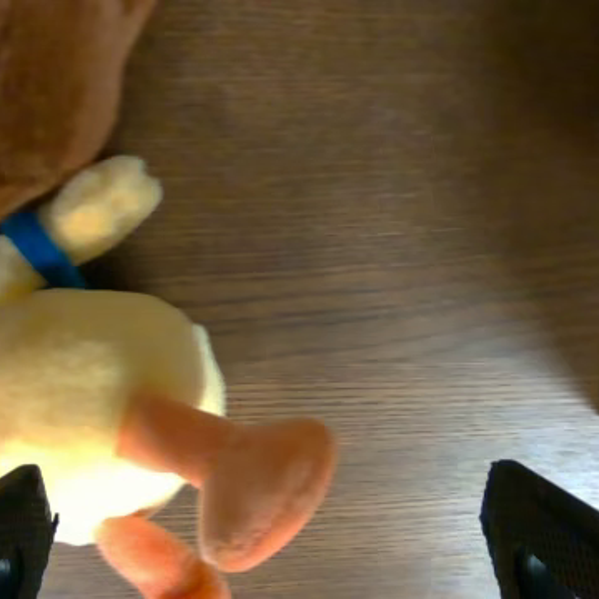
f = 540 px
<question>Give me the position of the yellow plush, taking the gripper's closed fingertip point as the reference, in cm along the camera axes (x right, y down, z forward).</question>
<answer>(-4.5, -1.7, 2.0)</answer>
